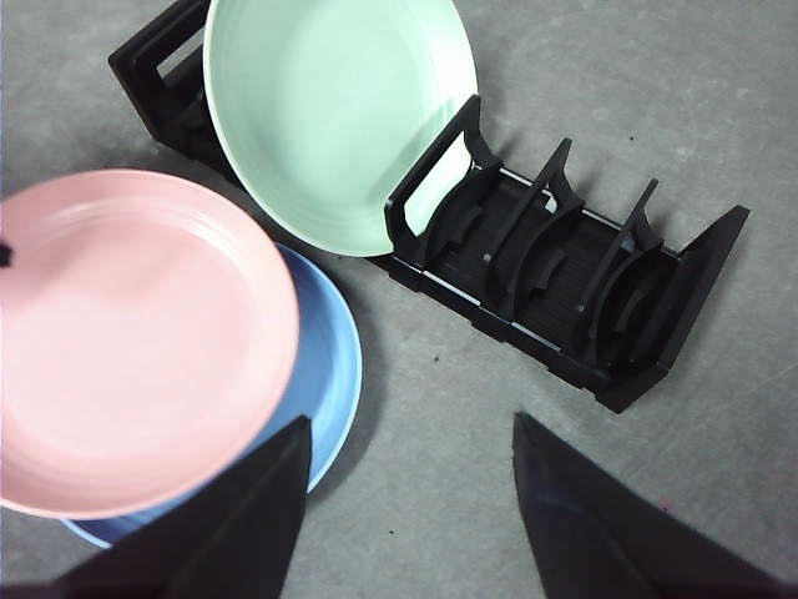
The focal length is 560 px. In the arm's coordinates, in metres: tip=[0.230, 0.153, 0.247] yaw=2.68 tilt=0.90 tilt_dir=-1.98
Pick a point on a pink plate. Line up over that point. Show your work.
Pink plate: at (151, 323)
Going straight down, the gripper lands at: (431, 551)
Gap right in the picture ≈ -0.158 m
Gap up in the picture ≈ 0.111 m
Picture right, in the arm's axes = (cos(yaw), sin(yaw)) = (cos(2.68), sin(2.68)) = (-0.895, 0.445)
Picture up, in the arm's axes = (-sin(yaw), cos(yaw)) = (-0.445, -0.895)
Move = gap right × picture right + gap up × picture up = -0.158 × (-0.895, 0.445) + 0.111 × (-0.445, -0.895) = (0.092, -0.170) m
Goal = tip + move = (0.230, 0.153) + (0.092, -0.170) = (0.322, -0.017) m
Length of the move = √(0.092² + (-0.170)²) = 0.193 m
Lined up to begin with (within 0.02 m)? 0.193 ≥ 0.02, so no
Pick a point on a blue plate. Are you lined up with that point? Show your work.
Blue plate: at (322, 392)
Going straight down, the gripper lands at: (431, 551)
Gap right in the picture ≈ -0.067 m
Gap up in the picture ≈ 0.088 m
Picture right, in the arm's axes = (cos(yaw), sin(yaw)) = (cos(2.68), sin(2.68)) = (-0.895, 0.445)
Picture up, in the arm's axes = (-sin(yaw), cos(yaw)) = (-0.445, -0.895)
Move = gap right × picture right + gap up × picture up = -0.067 × (-0.895, 0.445) + 0.088 × (-0.445, -0.895) = (0.021, -0.109) m
Goal = tip + move = (0.230, 0.153) + (0.021, -0.109) = (0.251, 0.044) m
Length of the move = √(0.021² + (-0.109)²) = 0.111 m
Lined up (within 0.02 m)? 0.111 ≥ 0.02, so no
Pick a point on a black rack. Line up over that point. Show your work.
Black rack: at (571, 286)
Going straight down, the gripper lands at: (431, 551)
Gap right in the picture ≈ 0.096 m
Gap up in the picture ≈ 0.164 m
Picture right, in the arm's axes = (cos(yaw), sin(yaw)) = (cos(2.68), sin(2.68)) = (-0.895, 0.445)
Picture up, in the arm's axes = (-sin(yaw), cos(yaw)) = (-0.445, -0.895)
Move = gap right × picture right + gap up × picture up = 0.096 × (-0.895, 0.445) + 0.164 × (-0.445, -0.895) = (-0.159, -0.104) m
Goal = tip + move = (0.230, 0.153) + (-0.159, -0.104) = (0.071, 0.049) m
Length of the move = √((-0.159)² + (-0.104)²) = 0.190 m
Lined up to begin with (within 0.02 m)? 0.190 ≥ 0.02, so no
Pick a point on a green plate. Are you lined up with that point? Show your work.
Green plate: at (331, 92)
Going straight down, the gripper lands at: (431, 551)
Gap right in the picture ≈ -0.061 m
Gap up in the picture ≈ 0.258 m
Picture right, in the arm's axes = (cos(yaw), sin(yaw)) = (cos(2.68), sin(2.68)) = (-0.895, 0.445)
Picture up, in the arm's axes = (-sin(yaw), cos(yaw)) = (-0.445, -0.895)
Move = gap right × picture right + gap up × picture up = -0.061 × (-0.895, 0.445) + 0.258 × (-0.445, -0.895) = (-0.060, -0.258) m
Goal = tip + move = (0.230, 0.153) + (-0.060, -0.258) = (0.170, -0.105) m
Length of the move = √((-0.060)² + (-0.258)²) = 0.265 m
Lined up (within 0.02 m)? 0.265 ≥ 0.02, so no
